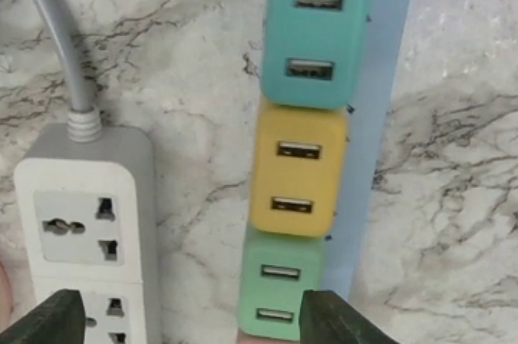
If the arm slides the yellow plug to the left in the image, does that move it away from or toward the white power strip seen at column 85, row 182?
[1] toward
[2] away from
=> 1
If I poke the white power strip on its right side, will it slide toward the centre of the photo?
[1] no
[2] yes
=> 1
